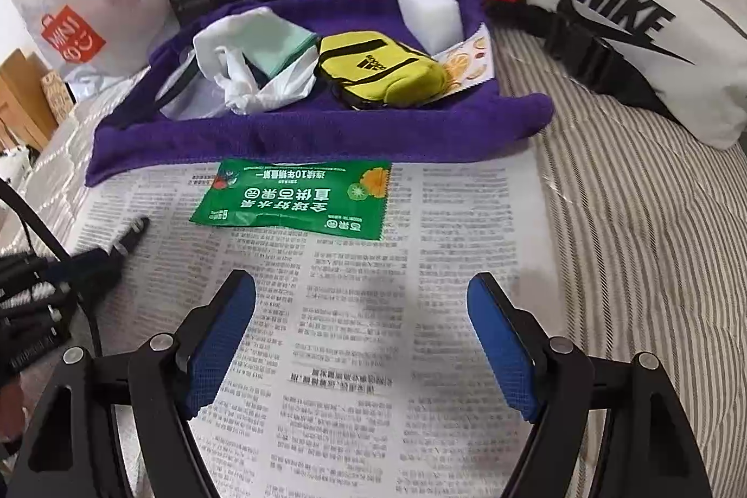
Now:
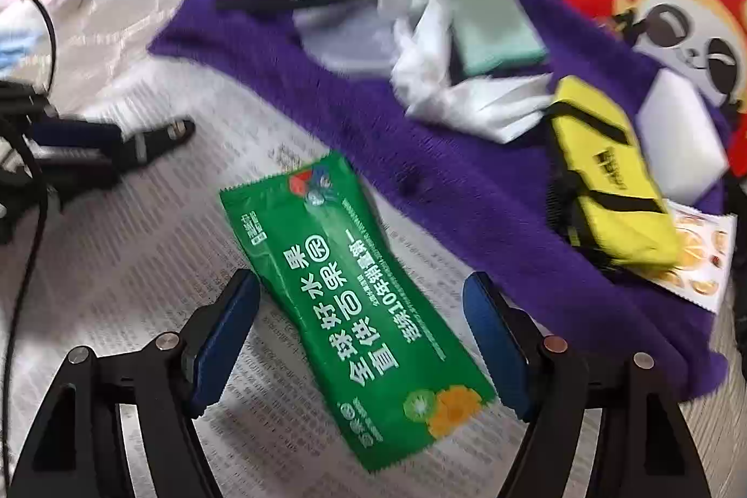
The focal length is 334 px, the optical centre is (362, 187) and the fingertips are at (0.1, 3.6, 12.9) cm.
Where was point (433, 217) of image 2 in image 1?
[282, 149]
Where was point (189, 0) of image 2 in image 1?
[97, 136]
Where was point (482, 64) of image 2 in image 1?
[277, 67]
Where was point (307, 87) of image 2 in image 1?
[187, 135]
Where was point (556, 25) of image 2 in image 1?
[321, 10]
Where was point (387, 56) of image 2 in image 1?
[224, 98]
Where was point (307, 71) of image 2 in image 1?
[185, 127]
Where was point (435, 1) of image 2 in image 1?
[228, 53]
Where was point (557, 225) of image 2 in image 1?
[346, 106]
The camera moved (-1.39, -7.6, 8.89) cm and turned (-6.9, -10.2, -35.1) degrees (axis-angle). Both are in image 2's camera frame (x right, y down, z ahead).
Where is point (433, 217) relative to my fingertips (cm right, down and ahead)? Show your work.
Match in image 1: (282, 149)
Lens distortion: small
Corrected for the turn = (282, 149) rotated by (6.9, 10.2, 35.1) degrees = (387, 89)
Disparity in y = 89 − 217 = -128 px
Pixels from centre = 89 − 187 = -98 px
Depth = (focal length × move down − pixels from centre × move ahead) ÷ disparity = (334 × (-7.6) − (-98) × 8.89) ÷ (-128) = (-2538.4 − (-871.22)) ÷ (-128) = -1667.18 ÷ (-128) = 13.0 cm
Right of the camera = (x − centre x) × depth ÷ focal length = (433 − 362) × 13.0 ÷ 334 = 2.8 cm
Down from the camera = (y − centre y) × depth ÷ focal length = (217 − 187) × 13.0 ÷ 334 = 1.2 cm
From the fingertips = (right, down, depth) − fingertips = (2.8, 1.2, 13.0) − (0.1, 3.6, 12.9) = (2.7, -2.4, 0.1) cm
Between the fingers? no
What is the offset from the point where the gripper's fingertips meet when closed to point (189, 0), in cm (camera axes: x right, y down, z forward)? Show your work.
Match in image 1: (97, 136)
Lens distortion: too large to triangulate
Depth by eye ≈ 16.3 cm
Right of the camera ≈ -10.7 cm
Down from the camera ≈ -11.6 cm
From the fingertips = (right, down, depth) − fingertips = (-10.7, -11.6, 16.3) − (0.1, 3.6, 12.9) = (-10.8, -15.2, 3.4) cm
Between the fingers? no
